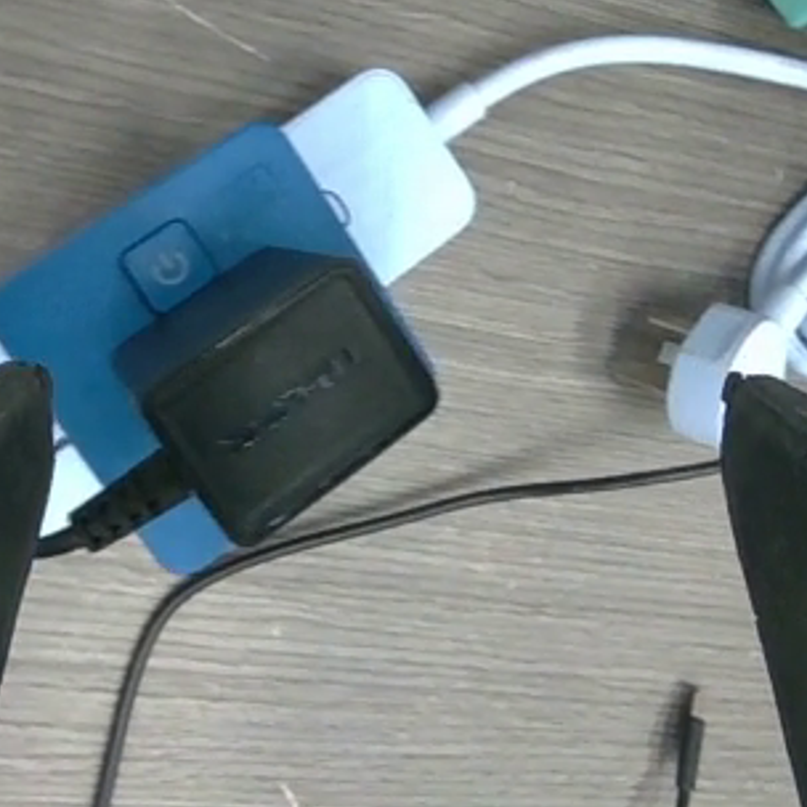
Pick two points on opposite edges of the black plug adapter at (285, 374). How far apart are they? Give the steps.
Actual size ≈ 3.6 cm
Endpoints: (163, 463), (389, 301)
Apparent size = √((389 - 163)² + (463 - 301)²) = 278 px
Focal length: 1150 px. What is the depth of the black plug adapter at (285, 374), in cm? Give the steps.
Depth = focal length · actual size / apparent size = 1150 · 3.6 / 278 = 14.9 cm
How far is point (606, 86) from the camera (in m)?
0.312
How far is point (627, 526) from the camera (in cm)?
31.7
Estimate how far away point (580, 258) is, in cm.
31.0
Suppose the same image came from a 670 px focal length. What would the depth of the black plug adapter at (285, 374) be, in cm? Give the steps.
Depth = focal length · actual size / apparent size = 670 · 3.6 / 278 = 8.7 cm
